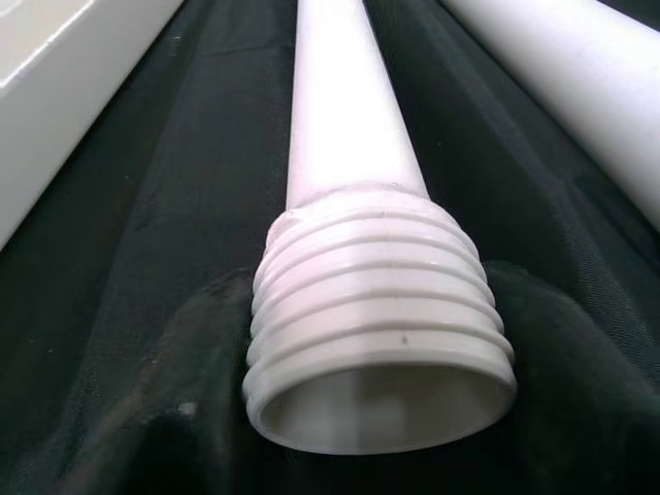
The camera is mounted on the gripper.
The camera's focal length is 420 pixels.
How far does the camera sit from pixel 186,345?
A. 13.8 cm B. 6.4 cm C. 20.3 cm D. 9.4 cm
B
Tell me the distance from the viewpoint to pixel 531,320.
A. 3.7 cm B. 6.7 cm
B
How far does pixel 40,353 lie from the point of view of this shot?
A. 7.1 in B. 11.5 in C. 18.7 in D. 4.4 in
D
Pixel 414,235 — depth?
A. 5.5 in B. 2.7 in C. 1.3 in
B
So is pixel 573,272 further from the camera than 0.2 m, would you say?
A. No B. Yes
A
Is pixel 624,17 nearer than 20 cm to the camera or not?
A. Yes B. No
A
